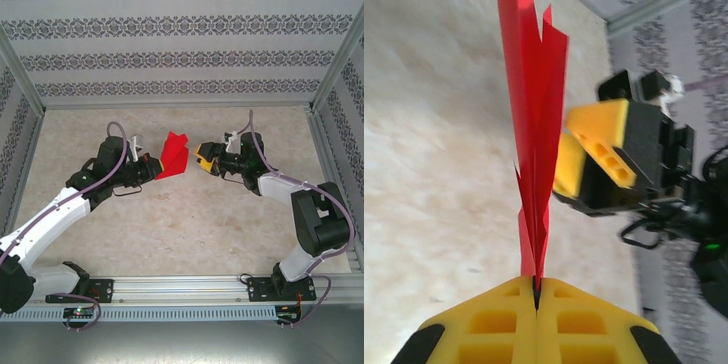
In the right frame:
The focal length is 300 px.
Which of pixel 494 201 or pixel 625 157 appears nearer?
pixel 625 157

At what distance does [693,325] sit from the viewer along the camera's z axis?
0.67 m

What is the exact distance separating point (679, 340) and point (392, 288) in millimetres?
675

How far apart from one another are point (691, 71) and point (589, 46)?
0.791ft

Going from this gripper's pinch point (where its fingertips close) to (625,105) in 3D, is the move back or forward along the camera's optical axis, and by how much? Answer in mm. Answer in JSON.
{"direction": "forward", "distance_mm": 98}

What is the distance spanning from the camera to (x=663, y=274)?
71.3 centimetres

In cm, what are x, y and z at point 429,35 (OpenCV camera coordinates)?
(-13.2, -16.6, 33.3)

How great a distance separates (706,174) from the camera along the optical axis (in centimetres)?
26.9

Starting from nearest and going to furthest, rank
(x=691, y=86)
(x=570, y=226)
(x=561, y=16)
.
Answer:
(x=570, y=226) → (x=561, y=16) → (x=691, y=86)

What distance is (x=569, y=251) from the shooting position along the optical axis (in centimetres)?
49.0

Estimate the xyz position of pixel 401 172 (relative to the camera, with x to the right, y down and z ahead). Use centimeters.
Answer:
(-14.3, -0.9, 28.9)

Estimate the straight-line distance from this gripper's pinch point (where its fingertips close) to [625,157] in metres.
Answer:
0.12

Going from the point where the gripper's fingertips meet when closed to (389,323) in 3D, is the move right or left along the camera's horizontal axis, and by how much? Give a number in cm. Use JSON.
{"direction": "left", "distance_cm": 14.0}

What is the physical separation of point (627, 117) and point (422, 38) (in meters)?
0.26

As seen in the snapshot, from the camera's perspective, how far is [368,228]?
0.26 meters

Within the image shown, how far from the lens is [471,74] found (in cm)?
37.4

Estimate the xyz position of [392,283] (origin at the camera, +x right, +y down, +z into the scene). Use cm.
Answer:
(-14.2, 9.5, 26.9)

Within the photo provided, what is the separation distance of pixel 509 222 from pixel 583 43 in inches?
16.88

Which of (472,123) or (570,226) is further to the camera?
(570,226)

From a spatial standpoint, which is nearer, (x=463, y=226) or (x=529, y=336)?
(x=529, y=336)

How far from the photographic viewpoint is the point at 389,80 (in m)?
0.29

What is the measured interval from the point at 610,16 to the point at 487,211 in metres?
0.64

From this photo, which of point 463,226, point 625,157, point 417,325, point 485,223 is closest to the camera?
point 625,157

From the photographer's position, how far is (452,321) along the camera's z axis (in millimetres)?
64

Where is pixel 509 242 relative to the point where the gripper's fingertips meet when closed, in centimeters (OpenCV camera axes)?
(-4.6, 4.5, 29.5)

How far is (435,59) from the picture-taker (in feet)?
1.10
